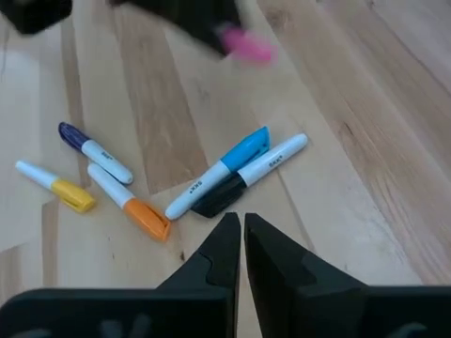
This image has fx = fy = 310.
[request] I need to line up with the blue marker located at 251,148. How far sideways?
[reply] right by 0.6 inches
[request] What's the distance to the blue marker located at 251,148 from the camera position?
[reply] 7.9 inches
